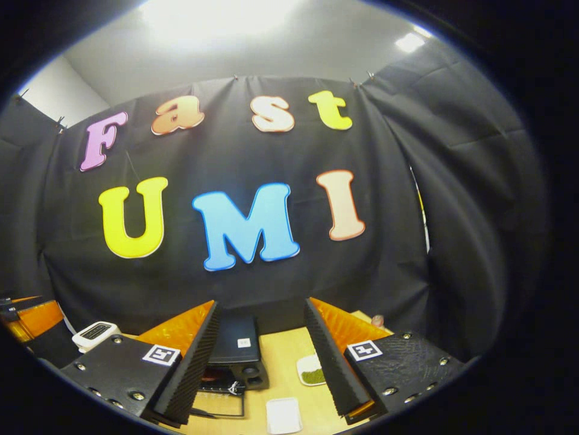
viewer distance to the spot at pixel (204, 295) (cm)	58.5
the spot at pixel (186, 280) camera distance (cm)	57.3
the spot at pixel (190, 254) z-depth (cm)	58.8
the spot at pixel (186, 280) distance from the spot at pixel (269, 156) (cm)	60.8
